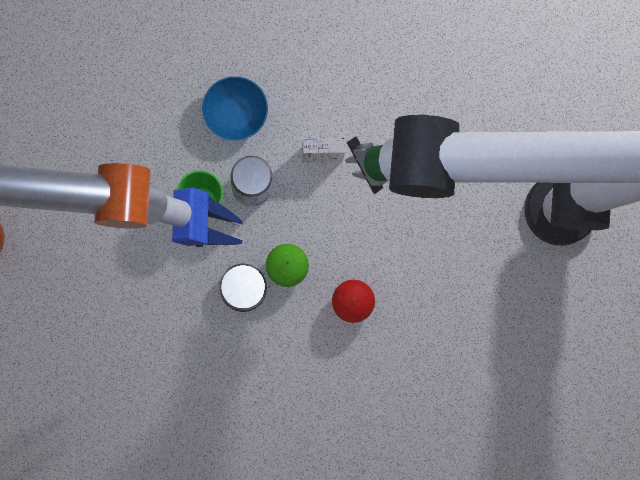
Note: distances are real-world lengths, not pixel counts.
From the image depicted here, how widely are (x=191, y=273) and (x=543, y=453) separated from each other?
0.71 meters

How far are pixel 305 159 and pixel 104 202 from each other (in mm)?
615

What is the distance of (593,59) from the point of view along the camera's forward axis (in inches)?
99.09

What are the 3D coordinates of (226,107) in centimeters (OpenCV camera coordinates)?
(-17.3, -24.5, 246.8)

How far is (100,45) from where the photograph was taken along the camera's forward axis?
8.129 feet

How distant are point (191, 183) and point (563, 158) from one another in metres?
0.73

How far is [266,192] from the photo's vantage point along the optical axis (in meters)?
2.36

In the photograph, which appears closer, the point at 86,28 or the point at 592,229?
the point at 592,229

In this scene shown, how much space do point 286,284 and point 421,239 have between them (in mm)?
269

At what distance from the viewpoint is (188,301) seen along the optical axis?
2.42 m

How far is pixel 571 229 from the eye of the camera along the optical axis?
2.34m

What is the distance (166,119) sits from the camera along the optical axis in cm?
246.3

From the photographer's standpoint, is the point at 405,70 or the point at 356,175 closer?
the point at 356,175

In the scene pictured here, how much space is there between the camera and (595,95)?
98.71 inches

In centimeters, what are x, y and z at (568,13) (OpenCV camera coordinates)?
(47.1, -42.9, 252.8)

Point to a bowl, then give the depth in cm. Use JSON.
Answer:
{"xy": [235, 108], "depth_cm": 246.8}

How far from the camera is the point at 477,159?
2.01 m

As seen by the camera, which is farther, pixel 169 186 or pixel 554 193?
pixel 169 186
